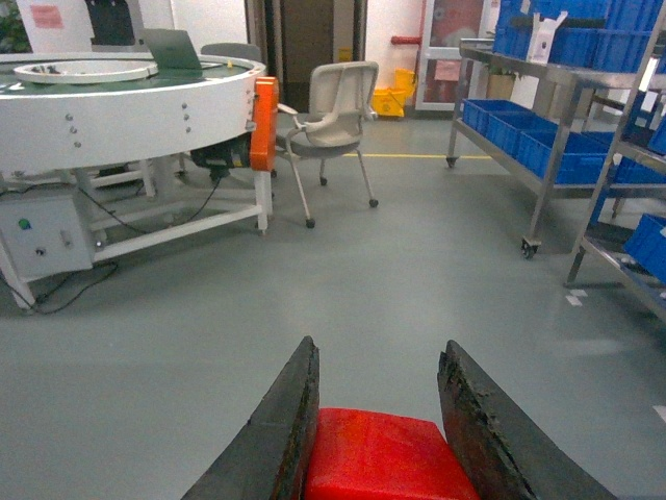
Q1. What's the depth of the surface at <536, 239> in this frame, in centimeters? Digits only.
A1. 213.1

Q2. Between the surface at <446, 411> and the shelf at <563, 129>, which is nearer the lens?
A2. surface at <446, 411>

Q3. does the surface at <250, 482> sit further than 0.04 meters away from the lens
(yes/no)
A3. Yes

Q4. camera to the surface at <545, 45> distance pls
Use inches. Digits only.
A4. 87.3

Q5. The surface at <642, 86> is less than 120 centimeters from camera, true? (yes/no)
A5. No

